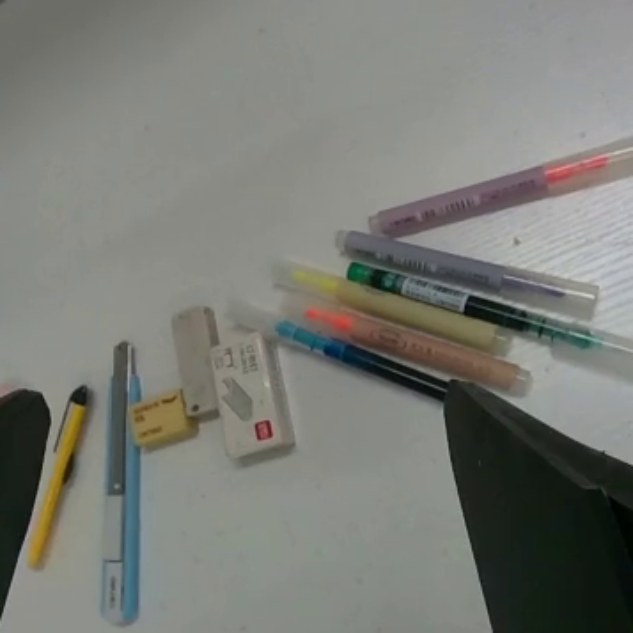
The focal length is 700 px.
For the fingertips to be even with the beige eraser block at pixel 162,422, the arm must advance 10cm.
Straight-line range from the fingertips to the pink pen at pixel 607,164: 23cm.
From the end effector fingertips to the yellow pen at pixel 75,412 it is 25cm.
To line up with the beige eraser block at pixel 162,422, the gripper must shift left.
